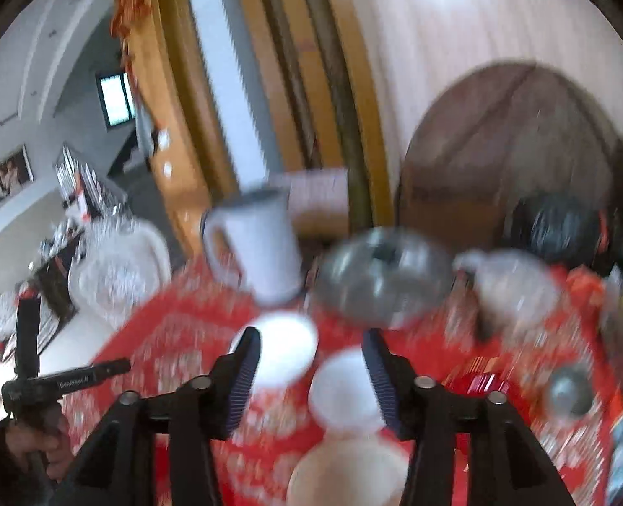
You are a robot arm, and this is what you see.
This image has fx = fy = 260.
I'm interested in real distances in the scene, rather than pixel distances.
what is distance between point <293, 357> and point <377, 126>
807 millimetres
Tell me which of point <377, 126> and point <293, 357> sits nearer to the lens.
point <293, 357>
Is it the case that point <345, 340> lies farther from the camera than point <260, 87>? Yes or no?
no
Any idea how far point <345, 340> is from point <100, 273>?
987 millimetres
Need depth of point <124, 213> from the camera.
1744 millimetres
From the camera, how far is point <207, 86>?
936 millimetres
